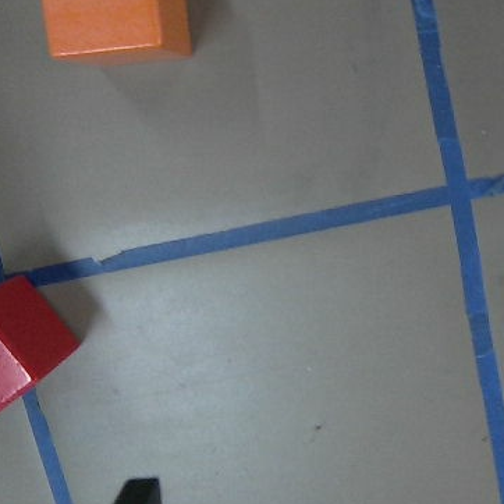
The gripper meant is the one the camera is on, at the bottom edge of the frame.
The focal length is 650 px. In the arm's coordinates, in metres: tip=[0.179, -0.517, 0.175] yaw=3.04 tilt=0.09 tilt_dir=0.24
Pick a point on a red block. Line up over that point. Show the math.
Red block: pixel (4, 339)
Going straight down, the gripper lands at: (360, 318)
Error right in the image ~ -0.163 m
Error up in the image ~ 0.002 m
Image right, in the arm's axes = (cos(yaw), sin(yaw)) = (cos(3.04), sin(3.04)) = (-0.995, 0.101)
Image up, in the arm's axes = (-sin(yaw), cos(yaw)) = (-0.101, -0.995)
Move = error right * image right + error up * image up = -0.163 * (-0.995, 0.101) + 0.002 * (-0.101, -0.995) = (0.162, -0.018) m
Target = tip + move = (0.179, -0.517) + (0.162, -0.018) = (0.341, -0.535) m
Distance to move = sqrt(0.162**2 + (-0.018)**2) = 0.163 m
Already lined up (within 0.02 m)? 0.163 >= 0.02, so no
